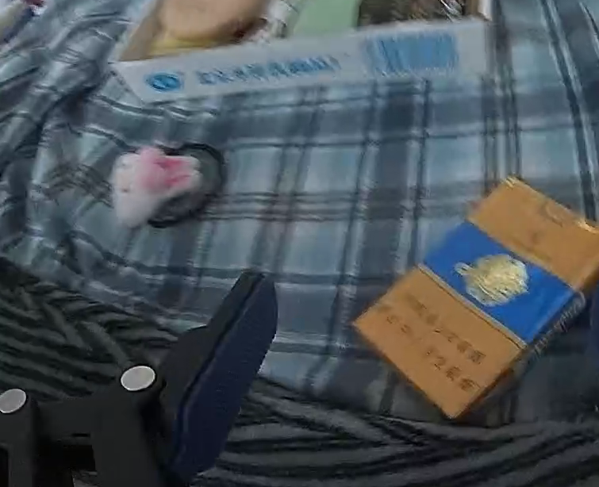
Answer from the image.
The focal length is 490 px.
Input: What's the length of the vector from pixel (x=491, y=439) to pixel (x=458, y=358) (centimeters)? Round it. Number only.
Output: 3
Input: Which object has the greater depth, pixel (x=538, y=161) or pixel (x=458, y=358)?
Output: pixel (x=538, y=161)
Input: What's the depth to pixel (x=302, y=278) (centimeters)? Round it. Number only.
Output: 21
Input: Compute the depth of pixel (x=589, y=112) in camera coordinates. In centimeters, please. Round it. Number only.
Output: 19
